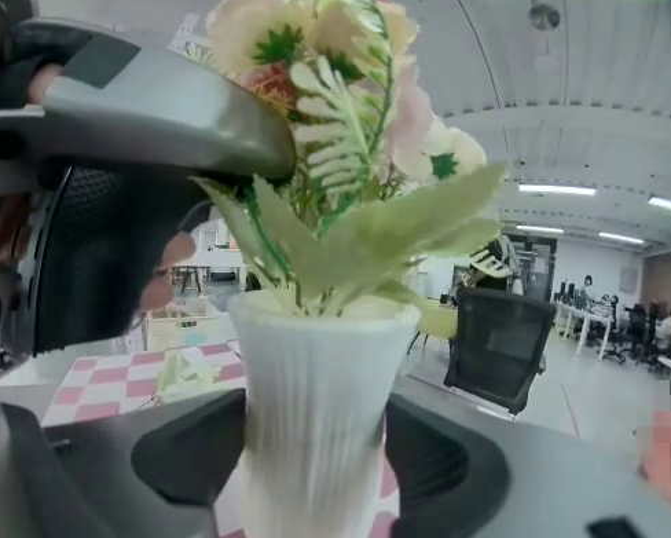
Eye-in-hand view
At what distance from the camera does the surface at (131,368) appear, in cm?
about 30.6 centimeters

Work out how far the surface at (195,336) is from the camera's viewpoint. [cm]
about 58.4 centimeters

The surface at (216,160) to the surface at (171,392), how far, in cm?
about 27.7 centimeters

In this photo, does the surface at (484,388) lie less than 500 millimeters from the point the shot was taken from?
no

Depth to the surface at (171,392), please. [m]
about 0.180 meters

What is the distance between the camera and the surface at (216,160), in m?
about 0.050 meters

